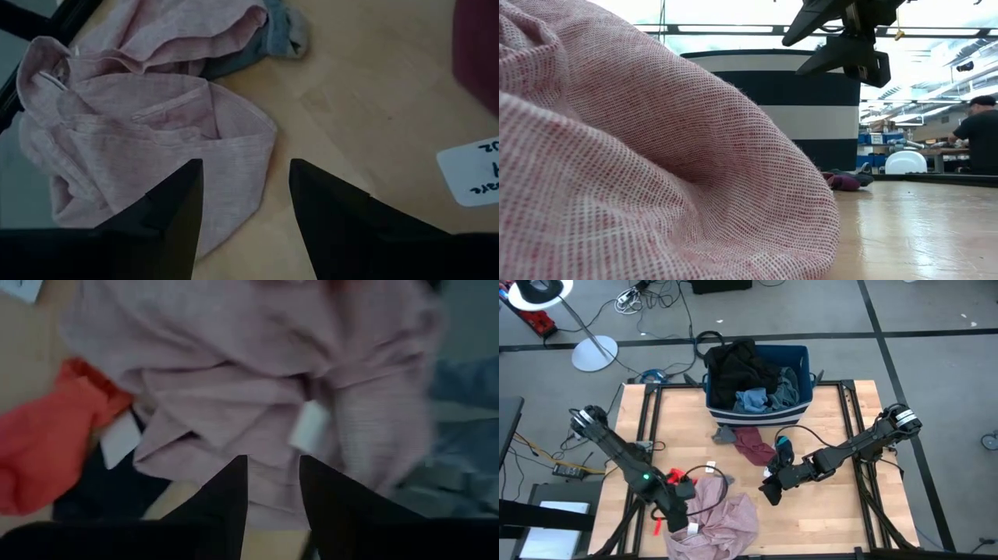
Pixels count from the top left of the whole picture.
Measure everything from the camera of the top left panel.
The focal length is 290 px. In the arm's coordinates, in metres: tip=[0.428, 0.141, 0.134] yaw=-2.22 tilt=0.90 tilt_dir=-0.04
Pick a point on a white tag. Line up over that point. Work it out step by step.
White tag: pixel (475, 169)
Where the gripper would land: (338, 194)
Offset right in the picture: about 0.081 m
Offset up in the picture: about 0.011 m
Picture right, in the arm's axes = (cos(yaw), sin(yaw)) = (cos(-2.22), sin(-2.22)) = (-0.605, -0.797)
Picture up, in the arm's axes = (-sin(yaw), cos(yaw)) = (0.797, -0.605)
Move = offset right * picture right + offset up * picture up = 0.081 * (-0.605, -0.797) + 0.011 * (0.797, -0.605) = (-0.040, -0.071) m
Target = tip + move = (0.428, 0.141) + (-0.040, -0.071) = (0.388, 0.070) m
Length of the move = sqrt((-0.040)^2 + (-0.071)^2) = 0.081 m
Already lined up (within 0.02 m)? 0.081 >= 0.02, so no
